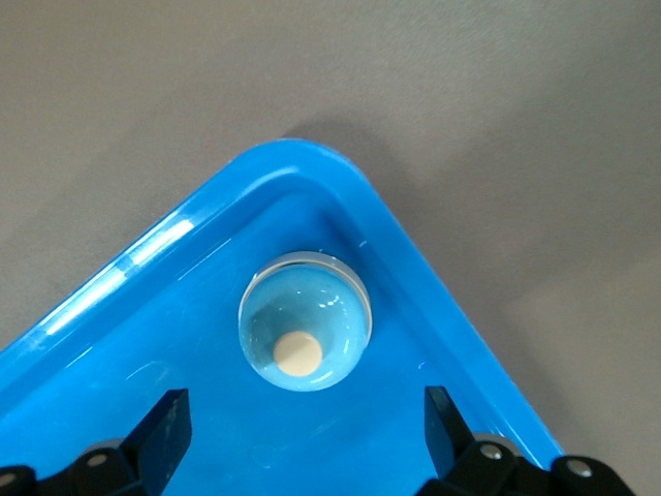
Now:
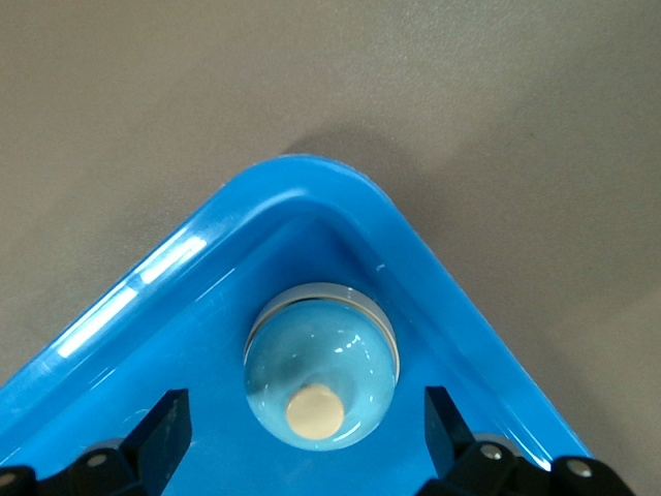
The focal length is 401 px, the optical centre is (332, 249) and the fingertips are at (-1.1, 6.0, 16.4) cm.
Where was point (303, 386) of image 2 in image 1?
[289, 332]
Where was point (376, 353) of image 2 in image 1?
[352, 311]
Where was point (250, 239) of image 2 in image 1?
[248, 211]
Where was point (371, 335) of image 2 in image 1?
[349, 296]
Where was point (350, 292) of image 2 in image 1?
[334, 261]
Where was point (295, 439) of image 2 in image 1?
[280, 376]
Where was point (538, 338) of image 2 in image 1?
[492, 308]
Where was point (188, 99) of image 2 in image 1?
[201, 88]
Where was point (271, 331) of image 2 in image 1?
[264, 288]
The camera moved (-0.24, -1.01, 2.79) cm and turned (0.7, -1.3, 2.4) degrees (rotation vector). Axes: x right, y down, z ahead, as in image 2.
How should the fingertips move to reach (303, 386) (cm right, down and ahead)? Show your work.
In image 1: (289, 332)
Lens distortion: small
Without the rotation = (289, 332) rotated by (-0.7, 1.3, -2.4) degrees = (302, 338)
Shift in y = 338 - 386 = -48 px
Pixels from centre = 338 - 249 = 89 px
Depth = (focal length * move down - pixels from centre * move ahead) / shift = (401 * (-1.01) - 89 * 2.79) / (-48) = (-405.01 - 248.31) / (-48) = -653.32 / (-48) = 13.6 cm
Right of the camera = (x - centre x) * depth / focal length = (303 - 332) * 13.6 / 401 = -1.0 cm
Down from the camera = (y - centre y) * depth / focal length = (386 - 249) * 13.6 / 401 = 4.6 cm
From the fingertips = (right, down, depth) - fingertips = (-1.0, 4.6, 13.6) - (-1.1, 6.0, 16.4) = (0.1, -1.4, -2.8) cm
If I closed now, would that point be between the fingertips? maybe
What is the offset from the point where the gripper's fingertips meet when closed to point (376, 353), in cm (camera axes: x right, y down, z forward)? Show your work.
In image 1: (352, 311)
Lens distortion: small
Without the rotation = (352, 311) rotated by (-0.7, 1.3, -2.4) degrees = (364, 315)
Shift in y = 315 - 353 = -38 px
Pixels from centre = 315 - 249 = 66 px
Depth = (focal length * move down - pixels from centre * move ahead) / shift = (401 * (-1.01) - 66 * 2.79) / (-38) = (-405.01 - 184.14) / (-38) = -589.15 / (-38) = 15.5 cm
Right of the camera = (x - centre x) * depth / focal length = (376 - 332) * 15.5 / 401 = 1.7 cm
Down from the camera = (y - centre y) * depth / focal length = (353 - 249) * 15.5 / 401 = 4.0 cm
From the fingertips = (right, down, depth) - fingertips = (1.7, 4.0, 15.5) - (-1.1, 6.0, 16.4) = (2.8, -2.0, -0.9) cm
If I closed now, would that point be between the fingertips? no
